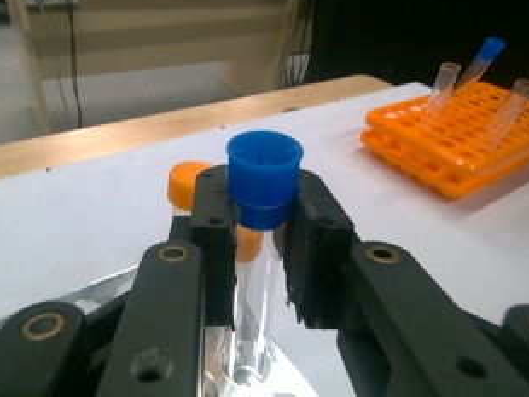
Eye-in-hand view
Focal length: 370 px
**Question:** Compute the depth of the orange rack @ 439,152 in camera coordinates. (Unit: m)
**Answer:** 0.342m

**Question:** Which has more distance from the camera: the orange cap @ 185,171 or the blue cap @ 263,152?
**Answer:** The orange cap

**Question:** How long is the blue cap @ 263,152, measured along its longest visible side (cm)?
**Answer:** 2.6cm

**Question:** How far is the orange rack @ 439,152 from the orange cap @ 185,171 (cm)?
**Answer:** 29.9cm

